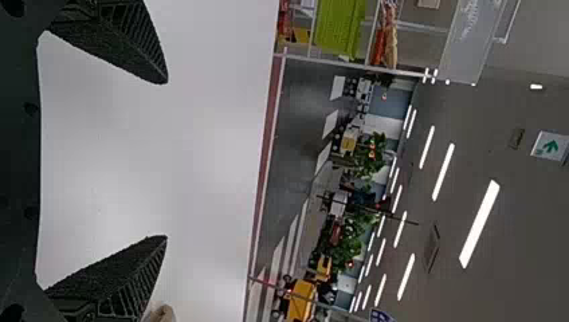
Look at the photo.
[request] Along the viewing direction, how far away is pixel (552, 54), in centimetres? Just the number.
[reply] 161.8
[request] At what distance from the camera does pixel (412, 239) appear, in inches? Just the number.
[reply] 274.9
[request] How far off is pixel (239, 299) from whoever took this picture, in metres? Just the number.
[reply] 0.719
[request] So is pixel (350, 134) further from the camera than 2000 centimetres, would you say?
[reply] No
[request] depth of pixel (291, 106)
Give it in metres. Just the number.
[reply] 3.831
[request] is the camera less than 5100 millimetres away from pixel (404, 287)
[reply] No
